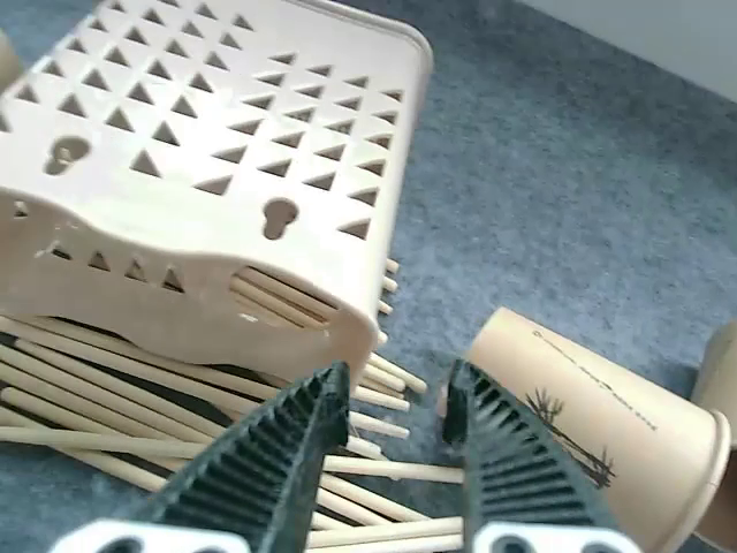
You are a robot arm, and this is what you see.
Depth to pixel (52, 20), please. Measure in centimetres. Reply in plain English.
From the lens, pixel (52, 20) is about 29.6 cm away.
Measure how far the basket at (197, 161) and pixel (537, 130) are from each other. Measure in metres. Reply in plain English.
The segment joining the basket at (197, 161) and pixel (537, 130) has a length of 0.247 m.
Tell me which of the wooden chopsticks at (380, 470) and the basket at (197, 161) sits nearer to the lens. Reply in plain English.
Of the wooden chopsticks at (380, 470) and the basket at (197, 161), the shallower in depth is the basket.
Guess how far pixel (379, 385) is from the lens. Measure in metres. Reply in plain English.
The range from the camera to pixel (379, 385) is 0.227 m.
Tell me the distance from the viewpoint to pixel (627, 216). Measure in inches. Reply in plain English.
The z-distance from the camera to pixel (627, 216) is 12.7 in.
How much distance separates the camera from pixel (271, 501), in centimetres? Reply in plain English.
The estimated depth of pixel (271, 501) from the camera is 8.5 cm.
